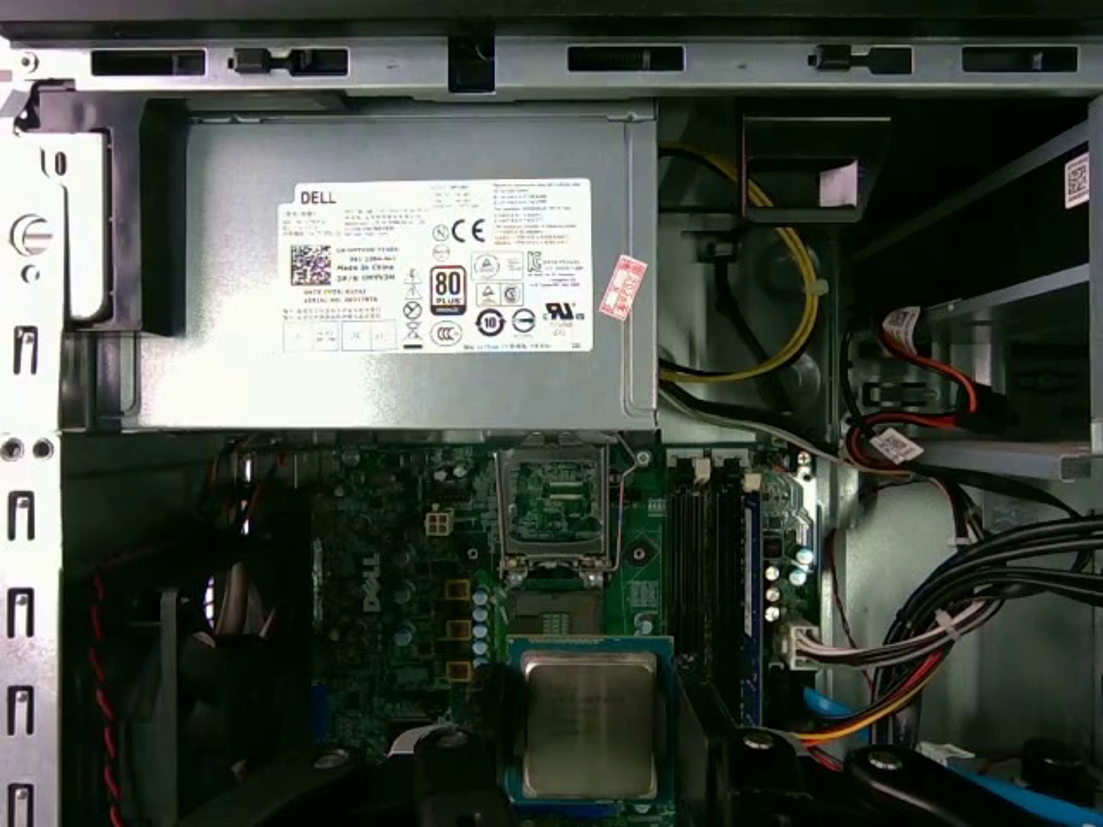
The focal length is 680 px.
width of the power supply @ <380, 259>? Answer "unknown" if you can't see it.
11 centimetres
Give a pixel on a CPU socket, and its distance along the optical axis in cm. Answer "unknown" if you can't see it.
<557, 505>, 31 centimetres
